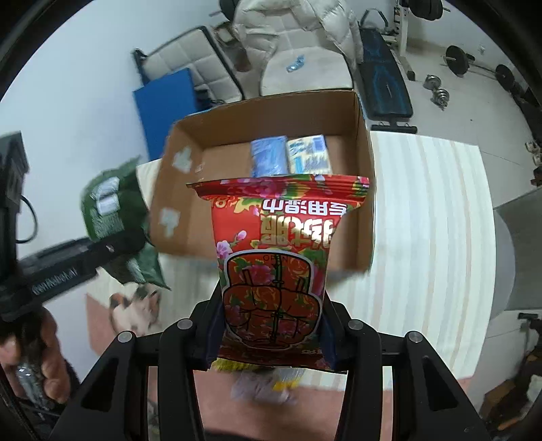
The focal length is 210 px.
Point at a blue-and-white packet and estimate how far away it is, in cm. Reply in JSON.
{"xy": [310, 153], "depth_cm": 26.5}
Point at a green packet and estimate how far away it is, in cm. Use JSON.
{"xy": [112, 210], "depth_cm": 12.8}
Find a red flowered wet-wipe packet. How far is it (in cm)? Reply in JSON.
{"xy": [278, 258], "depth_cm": 8.1}
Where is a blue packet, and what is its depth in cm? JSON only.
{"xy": [269, 156], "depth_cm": 29.6}
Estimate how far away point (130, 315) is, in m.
0.39
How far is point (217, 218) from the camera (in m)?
0.08
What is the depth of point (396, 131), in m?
0.91
